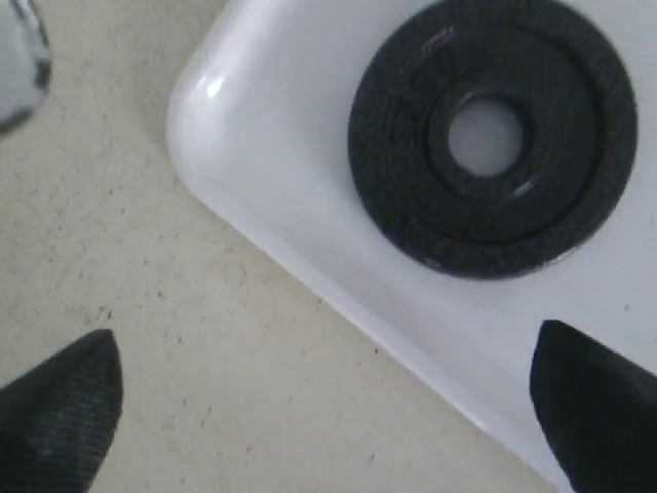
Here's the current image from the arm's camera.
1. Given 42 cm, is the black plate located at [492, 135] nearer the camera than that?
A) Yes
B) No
A) Yes
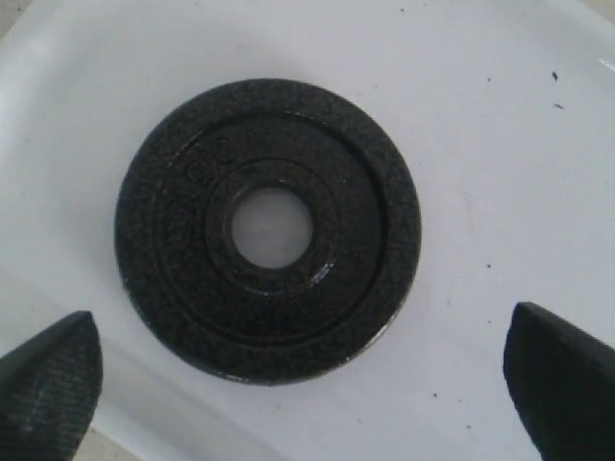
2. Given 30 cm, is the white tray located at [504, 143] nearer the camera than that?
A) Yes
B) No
A) Yes
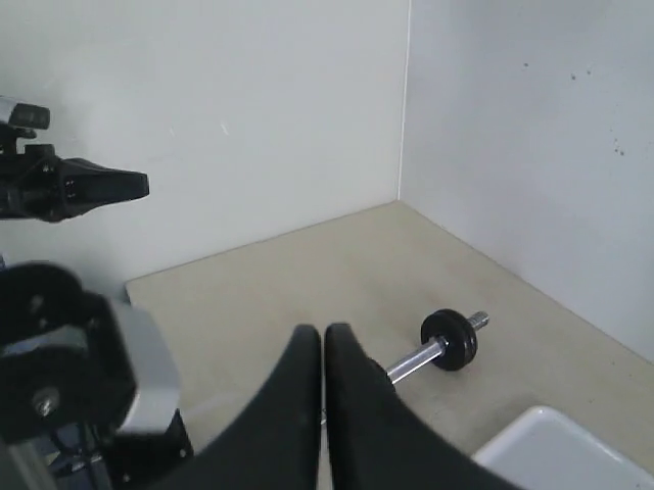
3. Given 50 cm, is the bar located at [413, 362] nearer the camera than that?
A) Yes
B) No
B) No
